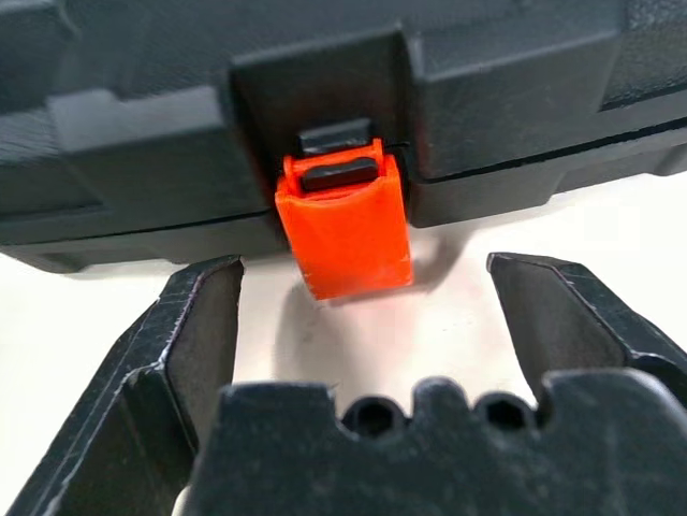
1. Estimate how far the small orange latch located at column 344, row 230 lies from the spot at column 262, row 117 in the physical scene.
Approximately 3 centimetres
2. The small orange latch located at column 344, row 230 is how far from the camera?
Approximately 9 centimetres
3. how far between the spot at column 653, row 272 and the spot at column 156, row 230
Approximately 13 centimetres
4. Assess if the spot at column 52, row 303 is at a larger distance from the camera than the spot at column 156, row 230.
Yes
